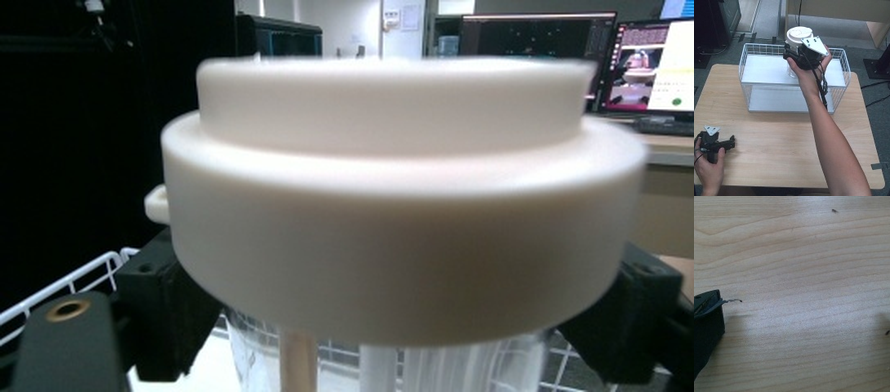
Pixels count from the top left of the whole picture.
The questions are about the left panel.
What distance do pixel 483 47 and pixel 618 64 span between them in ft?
1.737

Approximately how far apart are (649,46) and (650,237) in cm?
75.0

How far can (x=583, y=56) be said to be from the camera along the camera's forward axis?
57.88 inches

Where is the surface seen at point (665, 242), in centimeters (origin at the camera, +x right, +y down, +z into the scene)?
(113.4, 16.7, 125.5)

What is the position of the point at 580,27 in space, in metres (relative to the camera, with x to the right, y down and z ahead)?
(0.950, -0.687, 1.434)

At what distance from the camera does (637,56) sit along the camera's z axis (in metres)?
1.407

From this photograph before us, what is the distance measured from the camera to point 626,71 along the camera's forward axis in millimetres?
1437

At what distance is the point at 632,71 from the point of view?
142.9 cm

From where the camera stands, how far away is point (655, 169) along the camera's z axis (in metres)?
1.175

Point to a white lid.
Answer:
(400, 203)

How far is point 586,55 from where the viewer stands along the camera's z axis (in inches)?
57.65

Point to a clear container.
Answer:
[458,363]

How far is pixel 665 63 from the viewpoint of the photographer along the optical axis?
1.381m

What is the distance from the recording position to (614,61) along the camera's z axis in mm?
1438
